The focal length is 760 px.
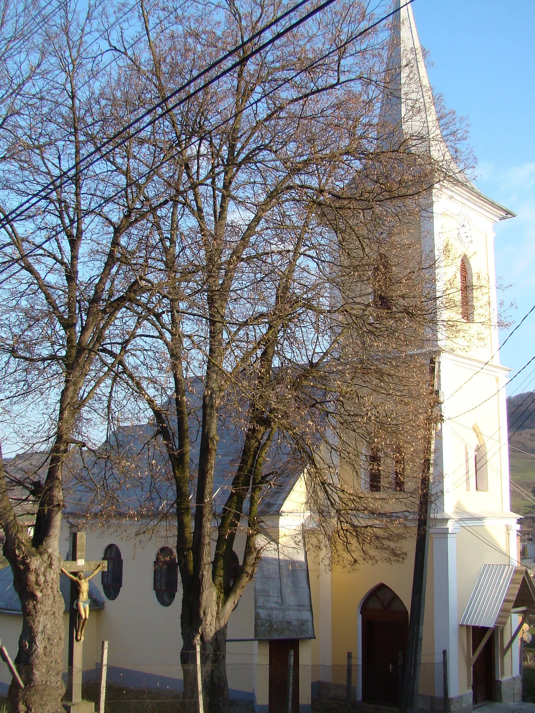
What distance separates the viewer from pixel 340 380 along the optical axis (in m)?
12.1

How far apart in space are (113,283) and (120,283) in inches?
9.6

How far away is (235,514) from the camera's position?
12990 millimetres

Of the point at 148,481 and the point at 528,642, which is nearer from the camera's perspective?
the point at 148,481

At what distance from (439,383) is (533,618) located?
2666 centimetres

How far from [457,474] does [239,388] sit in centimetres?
913

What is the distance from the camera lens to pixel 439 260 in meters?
15.8

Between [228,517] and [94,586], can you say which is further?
[94,586]

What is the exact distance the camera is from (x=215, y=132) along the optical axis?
1183 centimetres

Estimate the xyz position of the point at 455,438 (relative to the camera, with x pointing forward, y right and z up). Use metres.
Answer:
(18.30, 4.57, -1.98)

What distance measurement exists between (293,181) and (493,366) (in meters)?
9.89

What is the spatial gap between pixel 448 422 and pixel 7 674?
12409mm

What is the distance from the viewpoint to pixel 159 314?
10916mm

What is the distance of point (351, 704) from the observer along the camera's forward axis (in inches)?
677

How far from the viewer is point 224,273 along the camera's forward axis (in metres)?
11.2

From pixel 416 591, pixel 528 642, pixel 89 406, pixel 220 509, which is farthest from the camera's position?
pixel 528 642

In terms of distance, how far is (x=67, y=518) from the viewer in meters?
19.7

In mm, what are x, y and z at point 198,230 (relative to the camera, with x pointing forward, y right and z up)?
(11728, -1068, 1952)

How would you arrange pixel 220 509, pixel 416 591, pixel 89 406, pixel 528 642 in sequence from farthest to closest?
pixel 528 642 → pixel 220 509 → pixel 416 591 → pixel 89 406

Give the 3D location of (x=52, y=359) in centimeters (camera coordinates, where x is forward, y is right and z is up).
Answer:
(1084, -307, -5)

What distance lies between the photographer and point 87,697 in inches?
700

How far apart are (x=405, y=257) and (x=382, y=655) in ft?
31.8

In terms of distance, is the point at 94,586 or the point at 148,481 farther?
the point at 94,586
